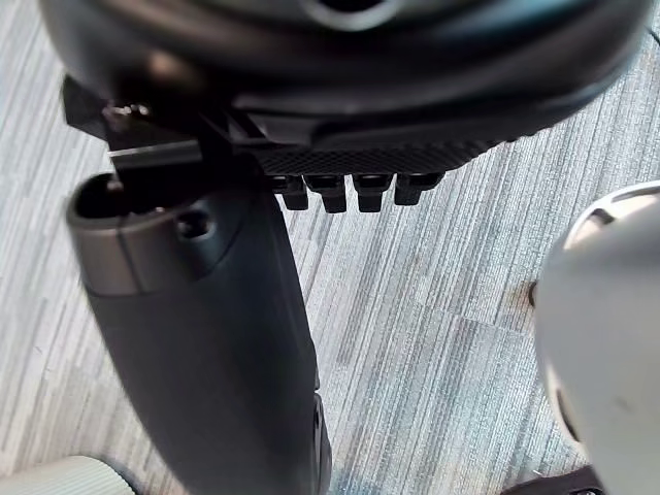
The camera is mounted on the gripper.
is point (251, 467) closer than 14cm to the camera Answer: yes
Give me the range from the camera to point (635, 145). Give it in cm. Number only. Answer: 52.6
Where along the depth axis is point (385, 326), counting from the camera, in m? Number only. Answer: 0.599
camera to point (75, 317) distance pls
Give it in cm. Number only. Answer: 87.5
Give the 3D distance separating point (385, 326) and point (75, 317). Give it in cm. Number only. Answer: 87.8
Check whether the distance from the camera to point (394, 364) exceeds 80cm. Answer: no
